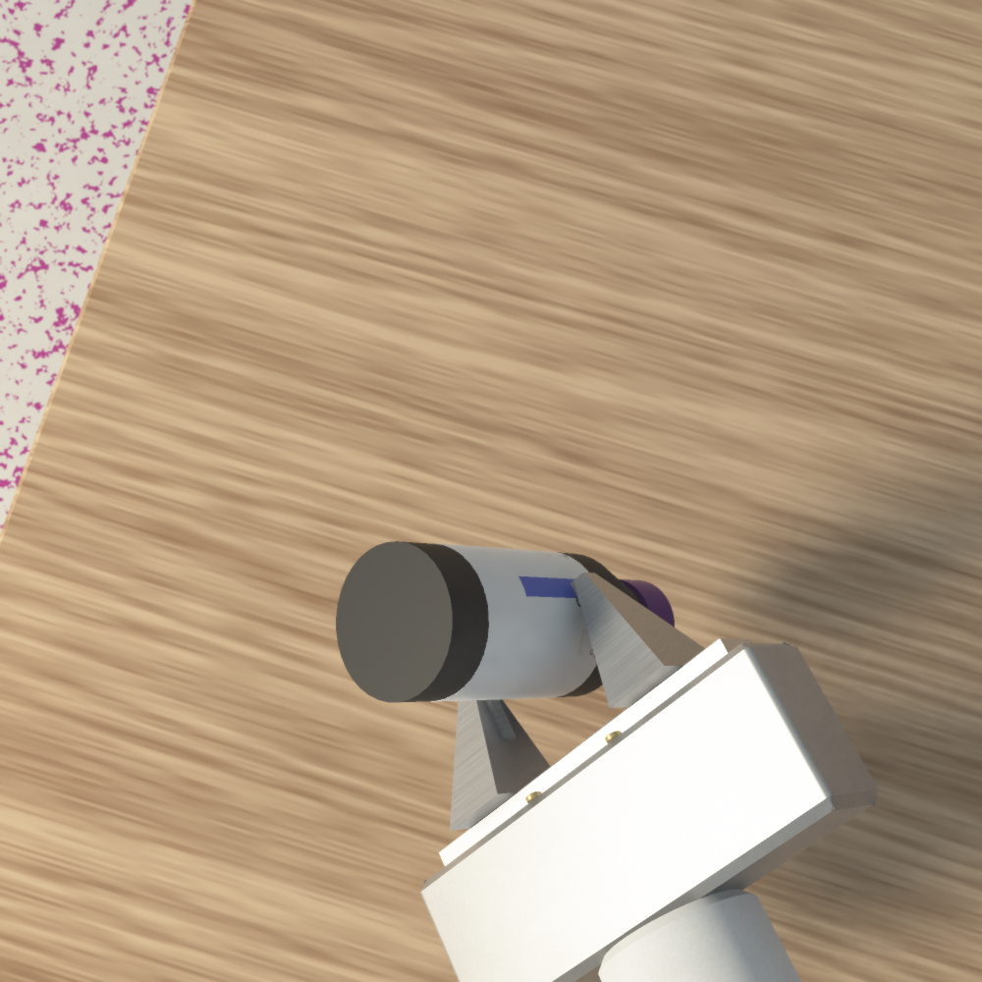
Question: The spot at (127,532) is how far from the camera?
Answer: About 23.9 inches

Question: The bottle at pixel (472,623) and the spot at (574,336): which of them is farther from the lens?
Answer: The spot at (574,336)

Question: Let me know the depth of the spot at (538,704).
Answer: About 23.5 inches

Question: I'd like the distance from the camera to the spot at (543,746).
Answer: About 23.4 inches

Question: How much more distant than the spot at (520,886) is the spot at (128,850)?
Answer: About 3.5 inches

